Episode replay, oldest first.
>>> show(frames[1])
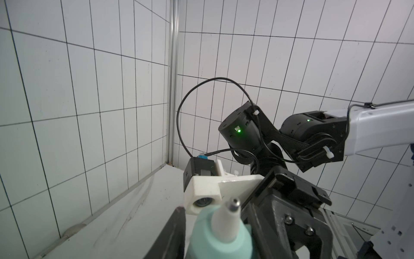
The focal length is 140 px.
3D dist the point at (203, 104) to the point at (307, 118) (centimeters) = 50.4
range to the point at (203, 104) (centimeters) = 67.3
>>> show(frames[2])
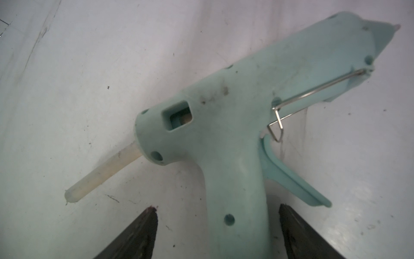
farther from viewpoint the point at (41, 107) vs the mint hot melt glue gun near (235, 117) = point at (41, 107)
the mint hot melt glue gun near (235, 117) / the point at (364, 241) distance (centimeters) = 9.5
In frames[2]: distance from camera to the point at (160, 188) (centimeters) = 10.8
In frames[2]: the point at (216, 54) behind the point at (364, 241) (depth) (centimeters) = 4.3
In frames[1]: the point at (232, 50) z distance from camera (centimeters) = 58.3
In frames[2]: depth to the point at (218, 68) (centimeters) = 11.8
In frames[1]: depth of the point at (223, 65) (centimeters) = 60.7
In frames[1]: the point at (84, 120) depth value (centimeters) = 39.5
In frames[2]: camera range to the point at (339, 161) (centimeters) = 8.8
